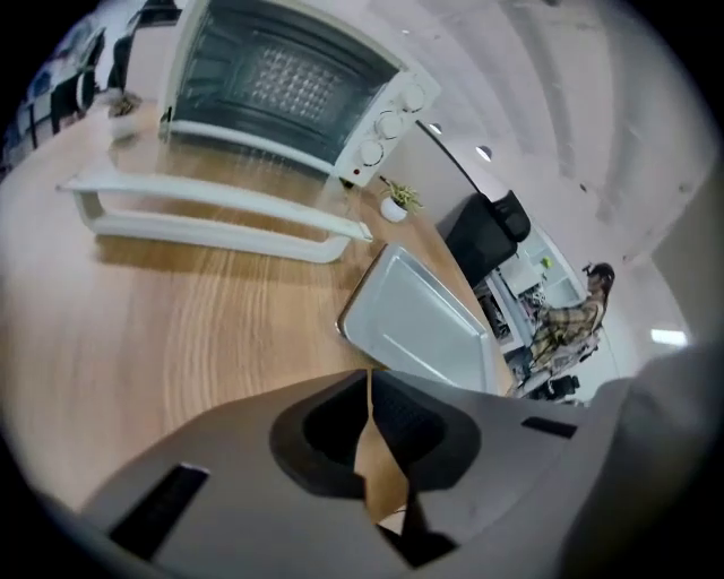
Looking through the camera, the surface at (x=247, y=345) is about 0.107 meters away.
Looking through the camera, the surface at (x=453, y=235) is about 0.848 meters away.
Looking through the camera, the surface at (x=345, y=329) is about 0.158 meters away.
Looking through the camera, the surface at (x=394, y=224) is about 0.386 meters away.
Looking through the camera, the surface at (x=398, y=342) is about 0.196 meters away.
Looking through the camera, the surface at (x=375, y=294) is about 0.212 meters away.
